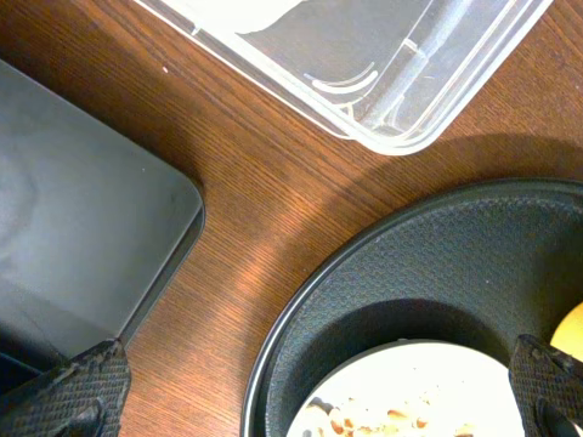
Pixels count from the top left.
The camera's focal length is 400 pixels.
Q: left or right of the gripper, the round black tray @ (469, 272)? Reply in plain English.
A: In this image, the round black tray sits on the gripper's right.
Q: Project the fingertip-to-round black tray vector onto the approach axis: how long is it? Reply in plain English.
A: The approach-axis offset between the TCP and the round black tray is 15.8cm.
